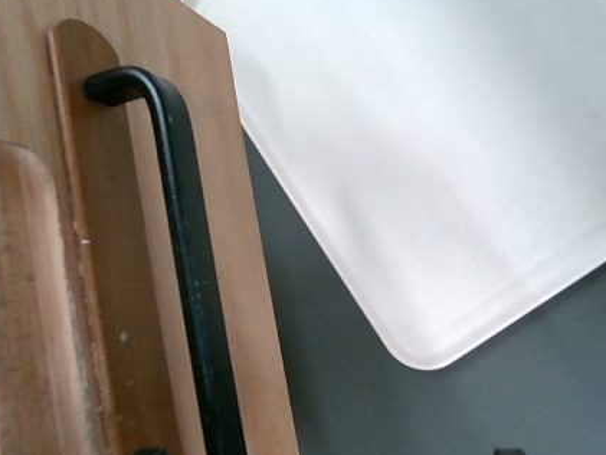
Behind the thin black handle at (202,326), at a greater camera distance, sits the cream tray at (468,138), by 22.2 centimeters.
The range from the camera to the top drawer at (23,354) is 15.7 centimeters.
Of the surface at (147,48) and the surface at (455,411), the camera is farther from the surface at (455,411).
